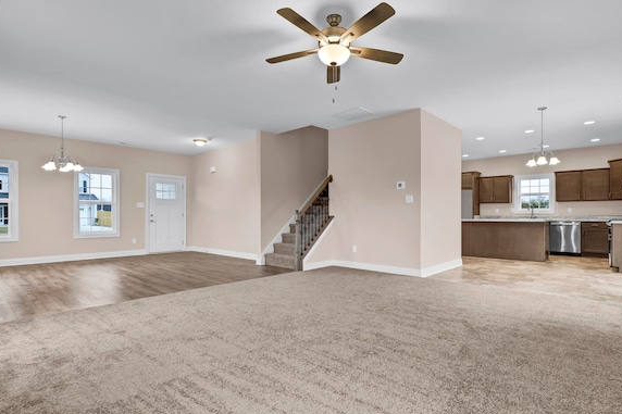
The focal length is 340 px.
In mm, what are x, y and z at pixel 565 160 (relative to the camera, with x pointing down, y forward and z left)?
(-1198, 8852, -6561)

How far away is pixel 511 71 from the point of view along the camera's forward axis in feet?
13.2

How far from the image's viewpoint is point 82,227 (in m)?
7.43

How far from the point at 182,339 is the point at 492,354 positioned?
2321 mm

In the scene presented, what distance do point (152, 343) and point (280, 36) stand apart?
115 inches

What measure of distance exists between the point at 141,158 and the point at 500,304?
8.18 metres

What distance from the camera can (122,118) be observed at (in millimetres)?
5889

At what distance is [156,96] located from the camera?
15.8 ft

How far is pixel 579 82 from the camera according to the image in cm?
438

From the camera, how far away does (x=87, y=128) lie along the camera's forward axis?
21.4 feet

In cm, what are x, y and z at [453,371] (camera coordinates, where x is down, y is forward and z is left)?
(105, 215, -91)

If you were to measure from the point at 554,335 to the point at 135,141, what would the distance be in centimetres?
811

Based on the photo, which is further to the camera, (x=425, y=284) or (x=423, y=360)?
(x=425, y=284)

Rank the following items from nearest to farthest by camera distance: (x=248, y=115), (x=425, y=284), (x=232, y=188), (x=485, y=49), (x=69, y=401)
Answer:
(x=69, y=401), (x=485, y=49), (x=425, y=284), (x=248, y=115), (x=232, y=188)

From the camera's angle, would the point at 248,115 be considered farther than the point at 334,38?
Yes

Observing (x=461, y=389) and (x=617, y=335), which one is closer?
(x=461, y=389)

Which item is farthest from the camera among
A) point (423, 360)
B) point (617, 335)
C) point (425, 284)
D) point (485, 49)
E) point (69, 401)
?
point (425, 284)

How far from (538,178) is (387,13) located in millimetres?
8943

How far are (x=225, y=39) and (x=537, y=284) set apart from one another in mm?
5196

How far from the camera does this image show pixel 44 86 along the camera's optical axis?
173 inches

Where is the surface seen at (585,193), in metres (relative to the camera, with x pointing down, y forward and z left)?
(-0.32, 8.52, -6.81)

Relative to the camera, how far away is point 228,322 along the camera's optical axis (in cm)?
308

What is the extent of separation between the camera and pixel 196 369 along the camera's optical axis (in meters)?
2.12
